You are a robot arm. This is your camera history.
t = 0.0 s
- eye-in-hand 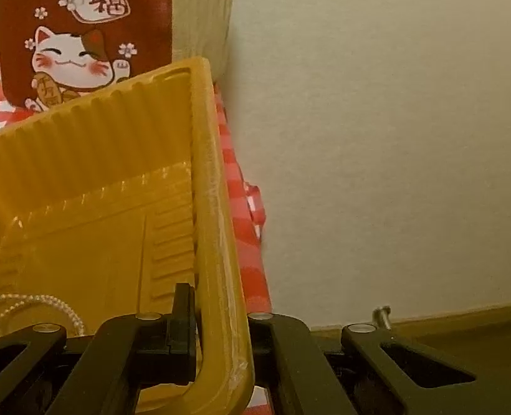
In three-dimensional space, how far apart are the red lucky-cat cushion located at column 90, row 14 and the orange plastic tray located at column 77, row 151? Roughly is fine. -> Measured in 3D, the distance from the red lucky-cat cushion located at column 90, row 14 to the orange plastic tray located at column 77, row 151 is 18 centimetres.
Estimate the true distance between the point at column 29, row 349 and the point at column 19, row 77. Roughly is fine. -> As the crow flies, the point at column 29, row 349 to the point at column 19, row 77 is 47 centimetres.
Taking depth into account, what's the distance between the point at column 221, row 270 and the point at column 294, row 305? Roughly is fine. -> The distance of the point at column 221, row 270 from the point at column 294, row 305 is about 95 centimetres.
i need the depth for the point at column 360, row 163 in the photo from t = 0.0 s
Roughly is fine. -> The distance between the camera and the point at column 360, row 163 in the photo from t = 0.0 s comes out to 85 centimetres.
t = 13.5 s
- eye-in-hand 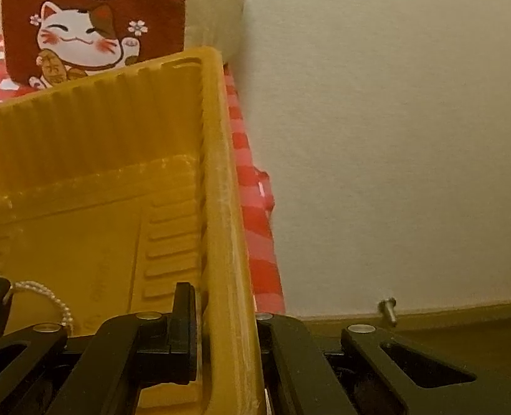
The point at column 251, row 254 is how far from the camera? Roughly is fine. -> The z-distance from the camera to the point at column 251, row 254 is 29 centimetres.
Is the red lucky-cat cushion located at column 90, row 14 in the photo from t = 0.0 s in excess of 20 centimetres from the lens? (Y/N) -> Y.
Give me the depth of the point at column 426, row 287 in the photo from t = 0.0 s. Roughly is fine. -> Measured from the camera, the point at column 426, row 287 in the photo from t = 0.0 s is 109 centimetres away.
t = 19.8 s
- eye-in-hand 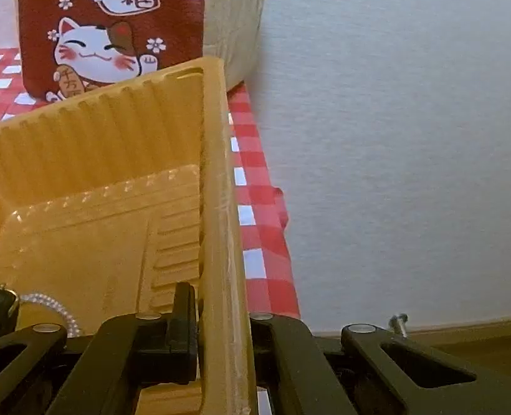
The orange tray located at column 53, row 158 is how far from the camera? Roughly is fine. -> The distance from the camera to the orange tray located at column 53, row 158 is 27 centimetres.
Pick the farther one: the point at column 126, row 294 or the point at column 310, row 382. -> In this photo, of the point at column 126, row 294 and the point at column 310, row 382, the more distant one is the point at column 126, row 294.
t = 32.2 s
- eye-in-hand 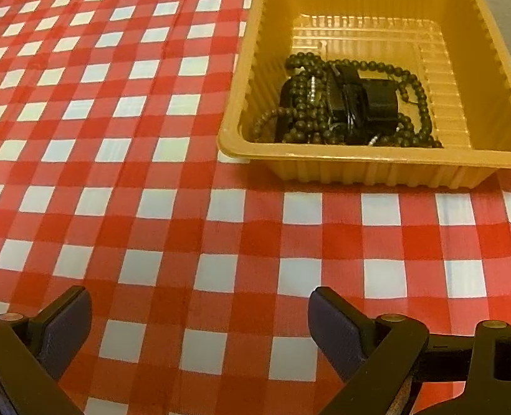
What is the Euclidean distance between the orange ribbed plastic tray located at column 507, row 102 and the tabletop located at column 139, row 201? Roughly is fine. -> The estimated distance from the tabletop located at column 139, row 201 to the orange ribbed plastic tray located at column 507, row 102 is 28 centimetres.
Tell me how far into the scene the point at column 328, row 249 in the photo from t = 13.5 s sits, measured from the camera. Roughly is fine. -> Along the camera's viewing axis, the point at column 328, row 249 in the photo from t = 13.5 s is 96 centimetres out.
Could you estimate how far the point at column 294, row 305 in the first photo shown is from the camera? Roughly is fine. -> The range from the camera to the point at column 294, row 305 in the first photo shown is 105 centimetres.
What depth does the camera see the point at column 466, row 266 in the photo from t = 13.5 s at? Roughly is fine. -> The point at column 466, row 266 in the photo from t = 13.5 s is at a depth of 106 centimetres.
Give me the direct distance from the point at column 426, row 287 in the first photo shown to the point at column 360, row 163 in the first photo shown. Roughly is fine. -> As the crow flies, the point at column 426, row 287 in the first photo shown to the point at column 360, row 163 in the first photo shown is 43 centimetres.
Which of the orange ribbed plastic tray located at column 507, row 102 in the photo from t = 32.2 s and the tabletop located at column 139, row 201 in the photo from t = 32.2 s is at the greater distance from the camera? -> Out of the orange ribbed plastic tray located at column 507, row 102 in the photo from t = 32.2 s and the tabletop located at column 139, row 201 in the photo from t = 32.2 s, the one further from the camera is the tabletop.
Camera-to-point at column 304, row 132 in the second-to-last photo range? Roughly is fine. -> The point at column 304, row 132 in the second-to-last photo has a depth from the camera of 77 centimetres.
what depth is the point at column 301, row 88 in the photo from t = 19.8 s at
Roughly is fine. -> In camera coordinates, the point at column 301, row 88 in the photo from t = 19.8 s has a depth of 72 centimetres.
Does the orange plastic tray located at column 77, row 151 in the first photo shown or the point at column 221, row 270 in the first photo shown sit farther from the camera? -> Seen from the camera, of the orange plastic tray located at column 77, row 151 in the first photo shown and the point at column 221, row 270 in the first photo shown the further one is the orange plastic tray located at column 77, row 151 in the first photo shown.
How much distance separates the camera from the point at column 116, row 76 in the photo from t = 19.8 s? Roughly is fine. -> Seen from the camera, the point at column 116, row 76 in the photo from t = 19.8 s lies at a depth of 42 centimetres.
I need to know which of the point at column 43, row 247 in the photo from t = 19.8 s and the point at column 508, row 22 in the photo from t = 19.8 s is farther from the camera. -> Depth comparison of the point at column 43, row 247 in the photo from t = 19.8 s and the point at column 508, row 22 in the photo from t = 19.8 s: the farther is the point at column 508, row 22 in the photo from t = 19.8 s.
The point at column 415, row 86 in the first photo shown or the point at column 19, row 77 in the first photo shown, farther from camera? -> Of the point at column 415, row 86 in the first photo shown and the point at column 19, row 77 in the first photo shown, the more distant from the viewpoint is the point at column 415, row 86 in the first photo shown.
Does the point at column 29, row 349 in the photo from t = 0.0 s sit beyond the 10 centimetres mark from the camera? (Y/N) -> N.
